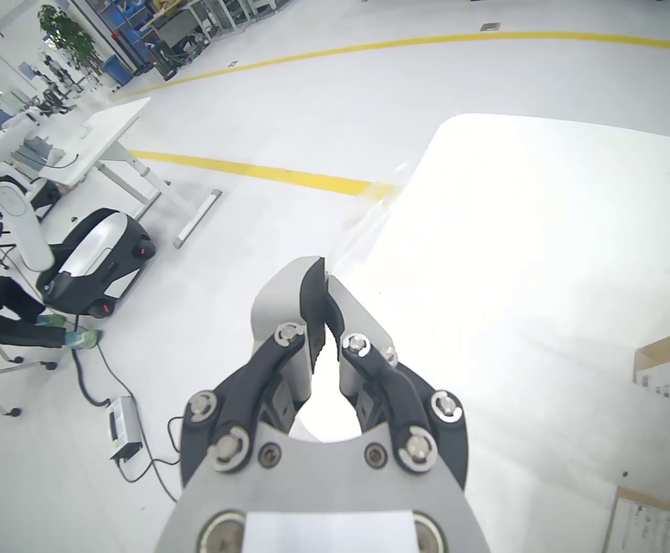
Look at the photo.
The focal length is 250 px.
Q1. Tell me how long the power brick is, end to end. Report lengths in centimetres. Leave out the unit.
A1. 27.9

